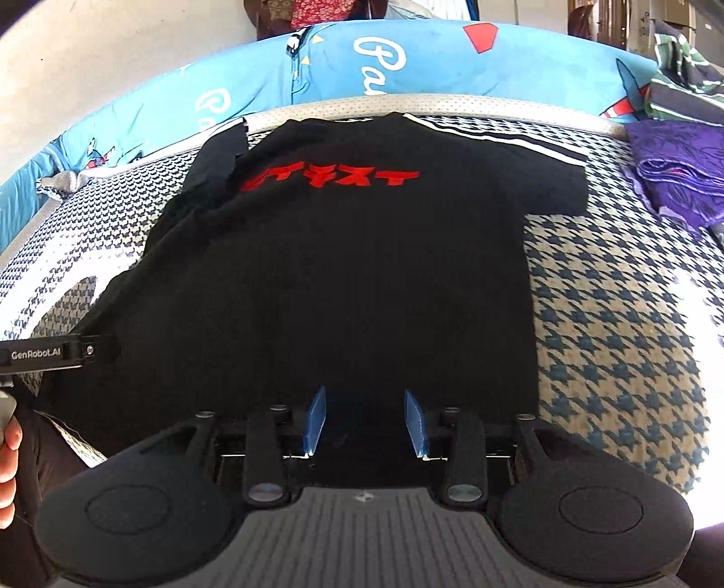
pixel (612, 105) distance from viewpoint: 38.7 cm
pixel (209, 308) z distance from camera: 25.4 cm
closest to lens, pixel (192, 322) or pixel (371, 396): pixel (371, 396)
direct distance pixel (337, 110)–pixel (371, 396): 48.3 cm
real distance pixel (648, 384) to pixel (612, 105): 53.9 cm
